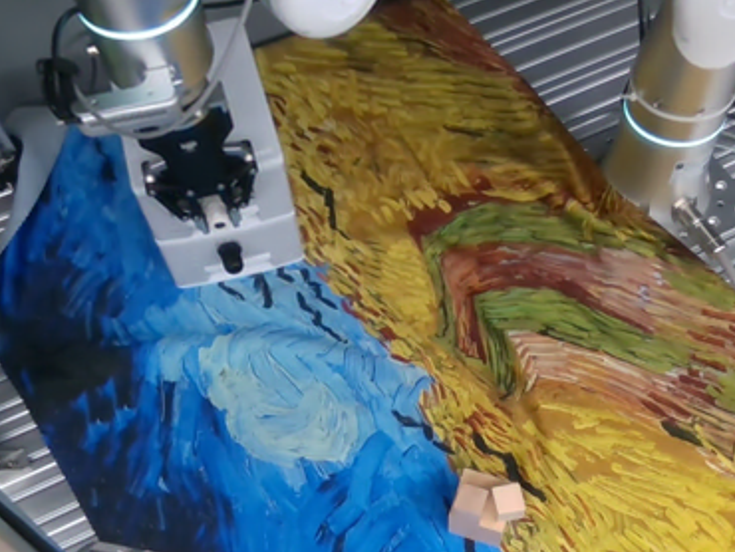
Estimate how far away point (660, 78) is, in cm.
102.5
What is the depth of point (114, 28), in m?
0.74
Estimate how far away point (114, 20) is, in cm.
73.0
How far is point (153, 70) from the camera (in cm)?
78.1
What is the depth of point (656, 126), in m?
1.08
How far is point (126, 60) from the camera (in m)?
0.77
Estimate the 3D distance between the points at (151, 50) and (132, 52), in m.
0.02
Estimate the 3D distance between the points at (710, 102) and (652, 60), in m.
0.08
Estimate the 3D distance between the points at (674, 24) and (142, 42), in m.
0.54
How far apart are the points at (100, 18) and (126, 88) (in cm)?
7.9
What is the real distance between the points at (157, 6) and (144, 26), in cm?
2.1
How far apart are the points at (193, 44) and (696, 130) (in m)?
0.58
